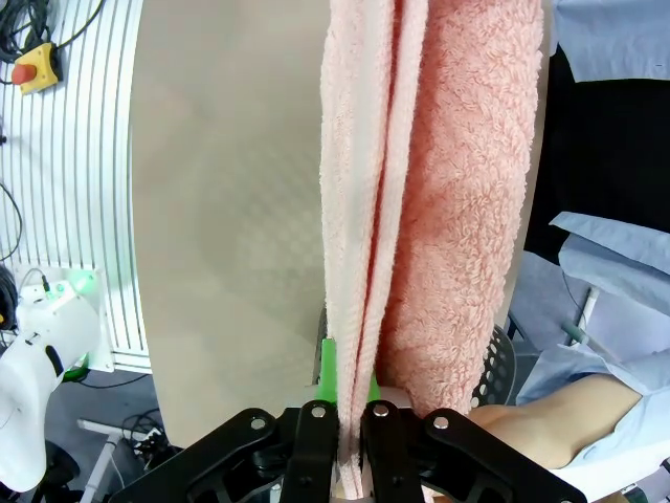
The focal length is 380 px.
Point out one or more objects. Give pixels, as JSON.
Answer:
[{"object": "towel", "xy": [419, 189]}]

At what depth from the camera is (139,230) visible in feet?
1.610

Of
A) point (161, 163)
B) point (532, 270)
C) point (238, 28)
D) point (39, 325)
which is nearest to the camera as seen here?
point (238, 28)

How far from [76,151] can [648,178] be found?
2.933 ft

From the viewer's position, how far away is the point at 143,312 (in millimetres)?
531

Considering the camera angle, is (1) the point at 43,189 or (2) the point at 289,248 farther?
(1) the point at 43,189

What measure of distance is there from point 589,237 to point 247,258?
18.57 inches

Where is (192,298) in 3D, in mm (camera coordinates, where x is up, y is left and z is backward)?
(-58, 215, -532)

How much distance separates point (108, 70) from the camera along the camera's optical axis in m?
0.536

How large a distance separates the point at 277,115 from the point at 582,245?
450mm

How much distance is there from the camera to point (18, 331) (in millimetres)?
628

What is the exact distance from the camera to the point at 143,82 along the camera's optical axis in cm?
42.5

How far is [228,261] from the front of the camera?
52.1cm

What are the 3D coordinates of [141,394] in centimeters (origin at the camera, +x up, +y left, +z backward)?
(-70.1, 100.9, -169.5)

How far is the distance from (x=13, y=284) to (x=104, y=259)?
0.907ft

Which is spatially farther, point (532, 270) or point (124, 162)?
point (532, 270)

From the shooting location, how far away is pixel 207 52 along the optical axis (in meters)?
0.425

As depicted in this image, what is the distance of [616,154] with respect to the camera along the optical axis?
0.373 m
